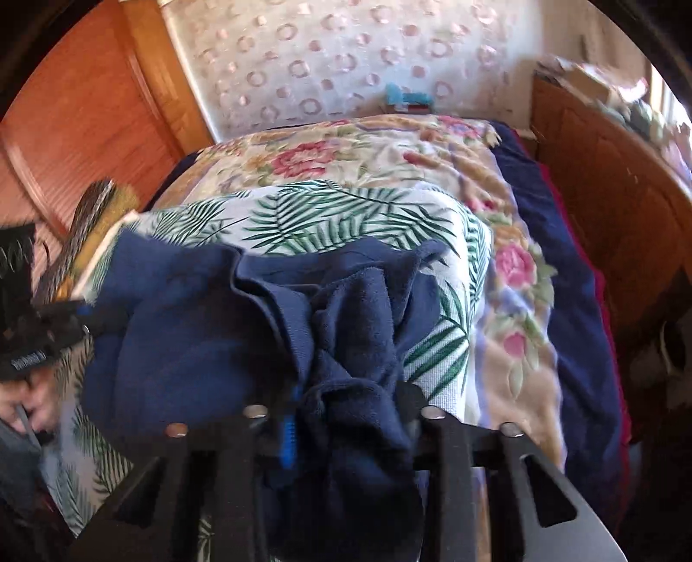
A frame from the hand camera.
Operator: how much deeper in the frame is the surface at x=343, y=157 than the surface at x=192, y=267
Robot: 65.7cm
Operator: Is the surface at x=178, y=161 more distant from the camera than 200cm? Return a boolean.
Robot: false
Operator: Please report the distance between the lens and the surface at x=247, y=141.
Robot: 104.5cm
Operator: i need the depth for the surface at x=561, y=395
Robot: 29.9cm
